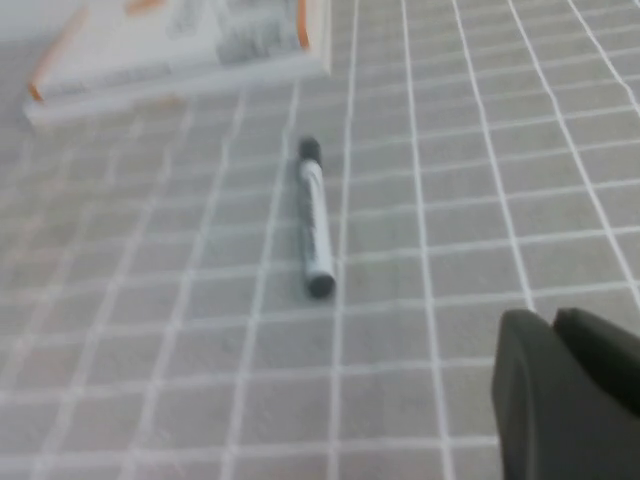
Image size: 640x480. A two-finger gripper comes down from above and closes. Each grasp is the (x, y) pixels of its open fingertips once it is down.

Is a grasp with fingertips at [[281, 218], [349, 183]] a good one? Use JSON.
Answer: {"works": true}

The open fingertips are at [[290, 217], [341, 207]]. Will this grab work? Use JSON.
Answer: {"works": true}

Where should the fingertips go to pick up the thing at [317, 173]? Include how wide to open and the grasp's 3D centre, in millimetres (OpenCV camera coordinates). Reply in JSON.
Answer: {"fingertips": [[288, 219], [343, 208]], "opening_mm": 36, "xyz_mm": [2, -21, 386]}

